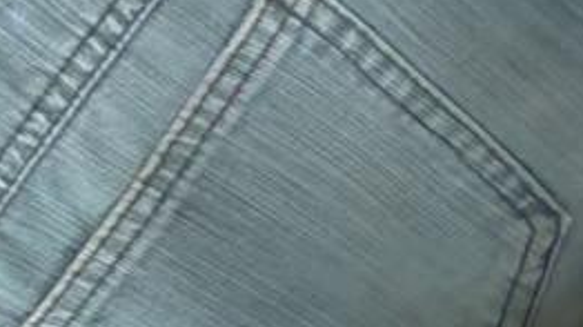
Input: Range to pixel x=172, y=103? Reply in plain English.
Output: Seen from the camera, pixel x=172, y=103 lies at a depth of 0.201 metres.
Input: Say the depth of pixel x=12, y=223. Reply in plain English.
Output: By my estimate, pixel x=12, y=223 is 0.199 metres from the camera.
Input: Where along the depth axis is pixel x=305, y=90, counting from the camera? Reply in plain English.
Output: The camera's distance to pixel x=305, y=90 comes out to 0.208 metres.
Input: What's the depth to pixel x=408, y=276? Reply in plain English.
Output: Pixel x=408, y=276 sits 0.232 metres from the camera.
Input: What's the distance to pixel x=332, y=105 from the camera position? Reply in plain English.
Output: The camera sees pixel x=332, y=105 at a depth of 0.211 metres.
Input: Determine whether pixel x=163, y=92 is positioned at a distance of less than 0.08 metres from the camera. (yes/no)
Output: no
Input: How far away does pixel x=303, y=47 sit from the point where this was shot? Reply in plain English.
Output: The z-distance from the camera to pixel x=303, y=47 is 0.204 metres.
